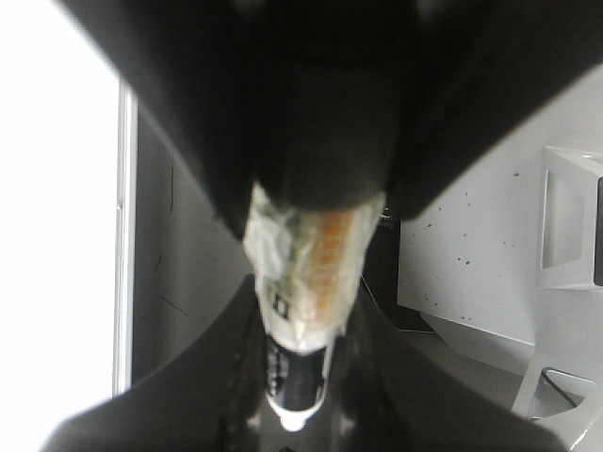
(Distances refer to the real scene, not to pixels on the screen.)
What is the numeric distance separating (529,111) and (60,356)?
387mm

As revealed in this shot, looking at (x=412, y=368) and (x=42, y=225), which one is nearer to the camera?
(x=412, y=368)

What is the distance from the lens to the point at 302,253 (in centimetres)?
8.1

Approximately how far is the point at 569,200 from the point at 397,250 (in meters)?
0.459

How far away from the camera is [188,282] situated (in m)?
1.098

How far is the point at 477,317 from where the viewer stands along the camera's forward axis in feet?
2.022

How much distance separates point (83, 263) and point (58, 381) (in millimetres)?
90

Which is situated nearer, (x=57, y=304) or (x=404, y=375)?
(x=404, y=375)

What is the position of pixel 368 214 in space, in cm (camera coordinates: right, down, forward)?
(1.1, 0.2, 7.6)

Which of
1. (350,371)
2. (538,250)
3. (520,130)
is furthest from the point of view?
(520,130)

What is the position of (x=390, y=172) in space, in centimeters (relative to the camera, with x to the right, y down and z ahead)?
(1.3, -0.5, 6.9)

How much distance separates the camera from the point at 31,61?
1.059ft

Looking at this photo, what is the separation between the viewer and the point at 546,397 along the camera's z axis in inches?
17.42

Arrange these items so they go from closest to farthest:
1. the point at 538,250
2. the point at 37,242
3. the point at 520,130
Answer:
the point at 37,242, the point at 538,250, the point at 520,130

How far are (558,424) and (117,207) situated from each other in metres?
0.414

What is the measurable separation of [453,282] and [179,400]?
66.1 centimetres

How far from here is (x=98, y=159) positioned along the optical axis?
0.372 metres

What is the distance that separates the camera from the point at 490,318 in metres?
0.589

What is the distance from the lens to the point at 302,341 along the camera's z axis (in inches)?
3.92

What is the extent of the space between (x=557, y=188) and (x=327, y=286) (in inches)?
18.68

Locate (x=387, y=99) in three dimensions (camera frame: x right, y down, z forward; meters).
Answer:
(0.011, -0.014, 0.061)

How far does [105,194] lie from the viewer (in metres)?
0.380

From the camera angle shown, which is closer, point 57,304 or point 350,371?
point 350,371
